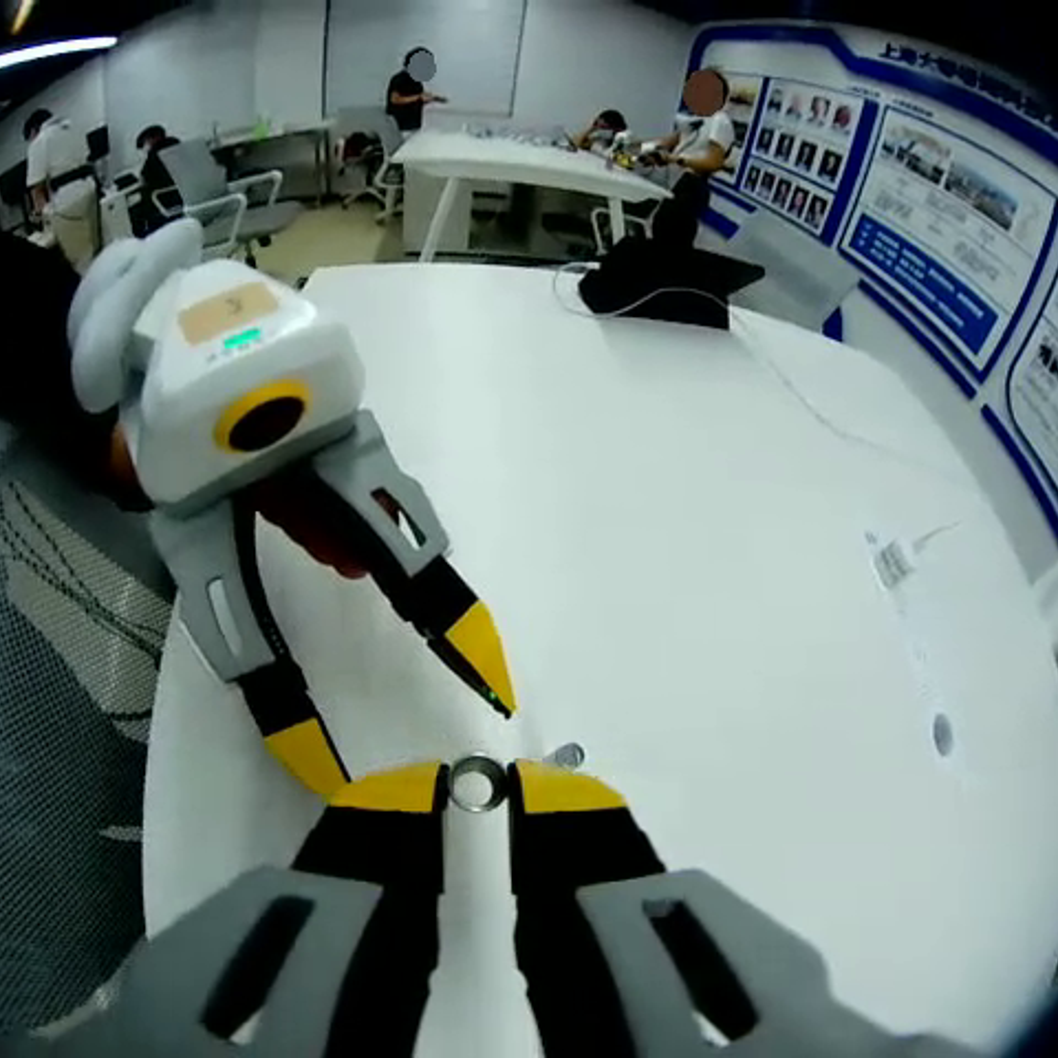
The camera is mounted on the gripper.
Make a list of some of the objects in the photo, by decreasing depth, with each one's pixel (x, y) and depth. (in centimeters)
gray office chair: [600, 217]; 161.8 cm
gray office chair: [239, 214]; 133.3 cm
white desk: [452, 157]; 129.4 cm
small metal bolt: [571, 757]; 17.0 cm

